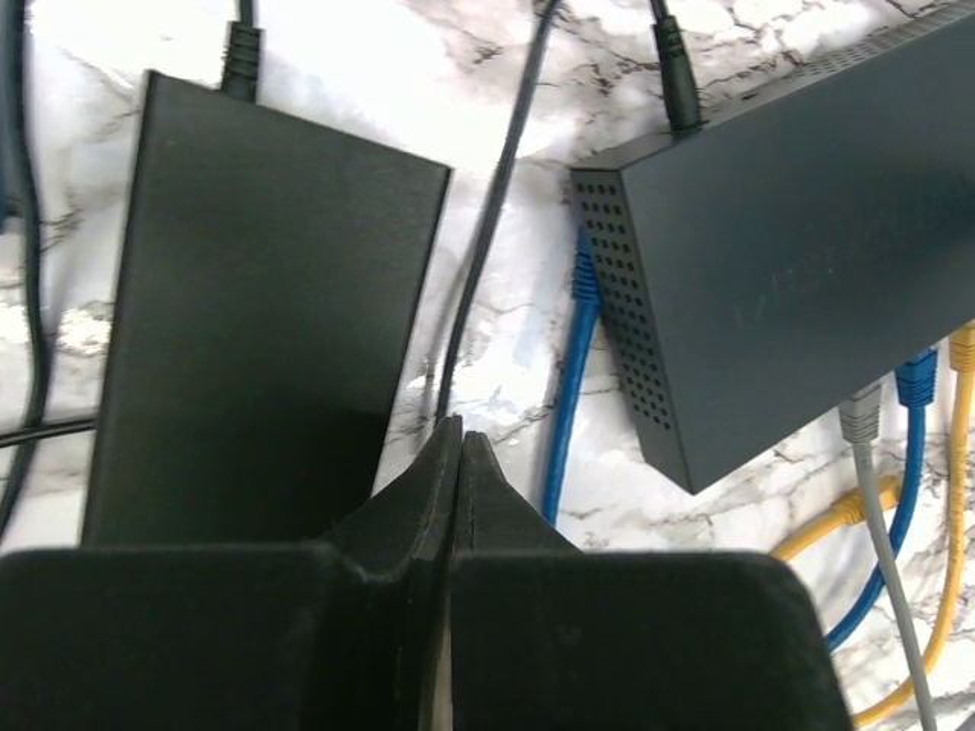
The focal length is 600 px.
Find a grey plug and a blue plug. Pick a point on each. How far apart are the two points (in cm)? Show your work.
Grey plug: at (861, 402), depth ~ 21.1 cm
Blue plug: at (914, 373), depth ~ 21.9 cm
Offset across the image ~ 2.7 cm
Depth offset = 21.9 - 21.1 = 0.8 cm
Total distance = sqrt(offset across the image**2 + depth offset**2) = sqrt(2.7**2 + 0.8**2) = 2.8 cm
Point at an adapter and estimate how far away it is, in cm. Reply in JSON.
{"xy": [261, 305], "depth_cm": 11.7}
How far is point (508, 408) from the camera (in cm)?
18.8
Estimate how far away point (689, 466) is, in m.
0.176
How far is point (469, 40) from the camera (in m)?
0.149
